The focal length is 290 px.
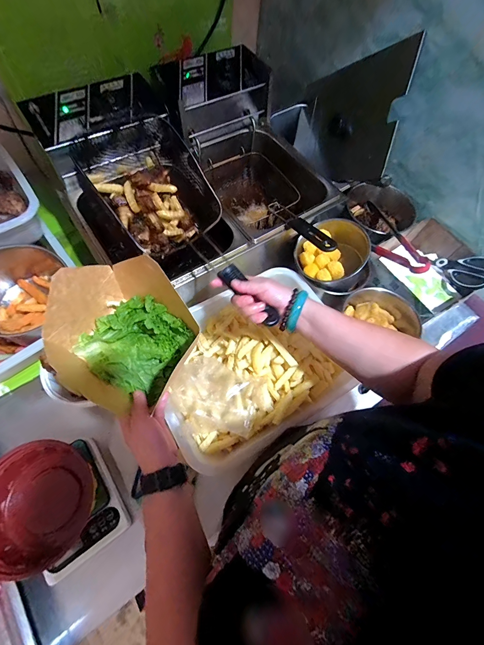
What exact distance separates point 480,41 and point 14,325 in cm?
100.3

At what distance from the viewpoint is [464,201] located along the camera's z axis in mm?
656

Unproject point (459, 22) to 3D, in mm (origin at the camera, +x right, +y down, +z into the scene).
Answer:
(400, -552, 526)

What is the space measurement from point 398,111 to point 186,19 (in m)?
0.567

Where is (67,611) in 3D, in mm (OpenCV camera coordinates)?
(-276, 458, 453)

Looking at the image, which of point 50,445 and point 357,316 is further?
point 357,316

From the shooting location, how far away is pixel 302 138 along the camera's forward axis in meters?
0.897

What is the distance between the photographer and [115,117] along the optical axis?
1.895ft

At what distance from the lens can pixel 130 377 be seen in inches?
17.66

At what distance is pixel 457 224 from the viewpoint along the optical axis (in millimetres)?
692

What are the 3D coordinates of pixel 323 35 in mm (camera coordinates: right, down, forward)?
(213, -750, 745)

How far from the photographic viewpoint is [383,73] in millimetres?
612

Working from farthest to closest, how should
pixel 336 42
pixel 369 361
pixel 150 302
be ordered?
pixel 336 42 → pixel 150 302 → pixel 369 361

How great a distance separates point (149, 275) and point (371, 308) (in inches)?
18.16

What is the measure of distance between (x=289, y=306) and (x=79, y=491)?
0.462 metres

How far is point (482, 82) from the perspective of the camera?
21.29 inches

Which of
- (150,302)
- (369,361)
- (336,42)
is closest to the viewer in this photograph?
(369,361)

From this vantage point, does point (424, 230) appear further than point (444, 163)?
Yes

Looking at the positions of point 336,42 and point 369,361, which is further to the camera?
point 336,42

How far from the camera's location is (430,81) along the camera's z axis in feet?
1.924

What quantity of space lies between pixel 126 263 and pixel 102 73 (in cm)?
55.7

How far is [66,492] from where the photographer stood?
1.547 feet

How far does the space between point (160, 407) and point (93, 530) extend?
9.28 inches
